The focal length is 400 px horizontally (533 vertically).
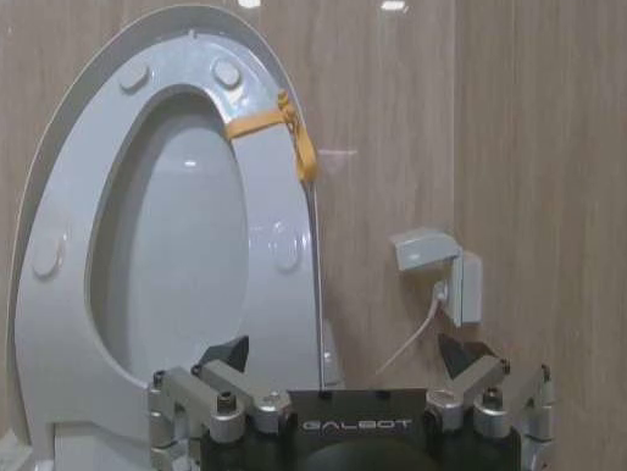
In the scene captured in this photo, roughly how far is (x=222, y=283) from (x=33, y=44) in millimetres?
615

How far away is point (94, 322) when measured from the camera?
49.8cm

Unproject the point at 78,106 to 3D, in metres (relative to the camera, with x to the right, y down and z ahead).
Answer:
(-0.327, -0.135, 0.558)

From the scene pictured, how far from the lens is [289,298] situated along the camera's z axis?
1.503 ft

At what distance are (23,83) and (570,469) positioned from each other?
3.437ft

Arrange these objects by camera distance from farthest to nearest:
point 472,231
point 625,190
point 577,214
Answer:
point 472,231 → point 577,214 → point 625,190

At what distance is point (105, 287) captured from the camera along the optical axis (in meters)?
0.529

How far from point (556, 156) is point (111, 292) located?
0.583 meters

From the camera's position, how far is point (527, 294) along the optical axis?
0.526 metres

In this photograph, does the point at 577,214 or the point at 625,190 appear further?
the point at 577,214

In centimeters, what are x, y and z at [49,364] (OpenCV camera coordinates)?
(-30.6, 11.2, 46.7)

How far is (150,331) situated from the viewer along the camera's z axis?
0.546 m

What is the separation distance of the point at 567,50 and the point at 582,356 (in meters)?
0.262

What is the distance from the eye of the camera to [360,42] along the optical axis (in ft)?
2.658

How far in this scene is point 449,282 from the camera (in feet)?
2.303

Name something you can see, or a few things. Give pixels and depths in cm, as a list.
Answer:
- raised lid [65,294]: 47.9 cm

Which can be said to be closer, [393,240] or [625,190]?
[625,190]

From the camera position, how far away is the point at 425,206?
0.805m
